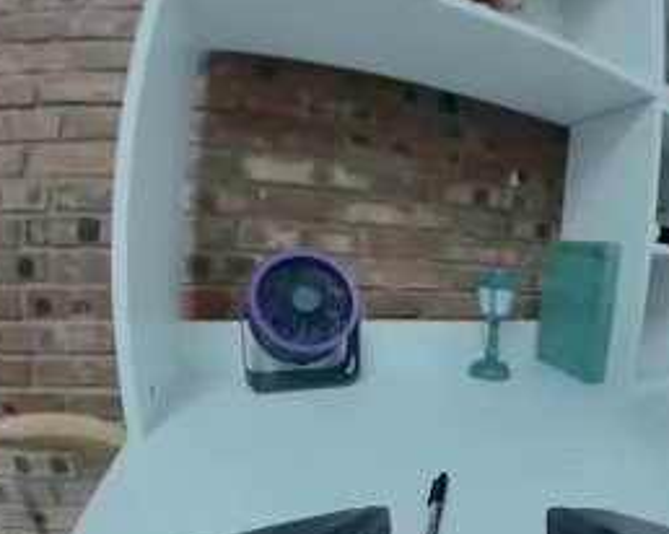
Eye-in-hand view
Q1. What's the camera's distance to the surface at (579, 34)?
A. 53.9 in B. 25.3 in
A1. B

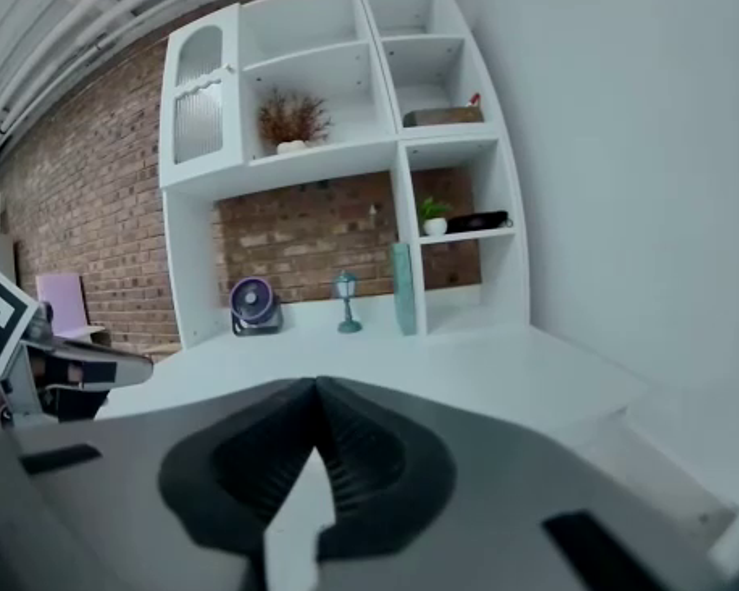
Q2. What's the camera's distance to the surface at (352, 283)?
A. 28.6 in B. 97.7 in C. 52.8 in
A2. A

